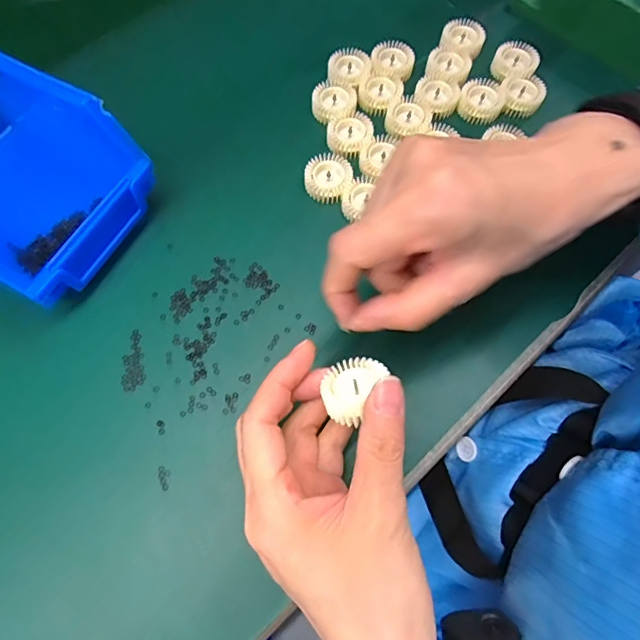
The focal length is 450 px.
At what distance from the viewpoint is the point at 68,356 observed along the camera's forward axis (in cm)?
26.7

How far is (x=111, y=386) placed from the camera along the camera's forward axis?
260mm

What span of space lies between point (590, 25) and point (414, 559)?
0.382m

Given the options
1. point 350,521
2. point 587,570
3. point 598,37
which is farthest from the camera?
point 598,37

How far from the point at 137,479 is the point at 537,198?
0.780ft

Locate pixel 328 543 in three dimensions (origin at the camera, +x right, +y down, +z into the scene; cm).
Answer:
(0.3, 8.4, 17.0)

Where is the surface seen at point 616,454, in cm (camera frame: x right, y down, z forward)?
(14.5, 6.6, 22.0)

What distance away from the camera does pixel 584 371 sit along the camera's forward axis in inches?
14.36

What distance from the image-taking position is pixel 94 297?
0.279 m

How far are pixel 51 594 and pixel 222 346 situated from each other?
153 millimetres

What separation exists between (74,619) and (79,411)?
0.104m

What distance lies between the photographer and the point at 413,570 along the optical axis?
6.65 inches

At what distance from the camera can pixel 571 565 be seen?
0.667 ft

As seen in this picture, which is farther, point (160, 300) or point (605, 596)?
point (160, 300)

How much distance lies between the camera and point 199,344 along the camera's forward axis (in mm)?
268

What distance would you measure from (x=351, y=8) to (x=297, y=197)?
183mm

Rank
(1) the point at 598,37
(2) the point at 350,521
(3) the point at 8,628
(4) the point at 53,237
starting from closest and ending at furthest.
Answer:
(2) the point at 350,521 < (3) the point at 8,628 < (4) the point at 53,237 < (1) the point at 598,37

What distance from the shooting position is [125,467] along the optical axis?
0.246 metres

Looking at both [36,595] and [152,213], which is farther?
[152,213]

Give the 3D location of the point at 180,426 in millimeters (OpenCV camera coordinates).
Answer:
(-79, 60, 253)

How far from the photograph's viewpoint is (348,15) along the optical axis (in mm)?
361

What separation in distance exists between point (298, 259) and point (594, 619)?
0.751 ft

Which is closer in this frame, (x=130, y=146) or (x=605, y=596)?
(x=605, y=596)
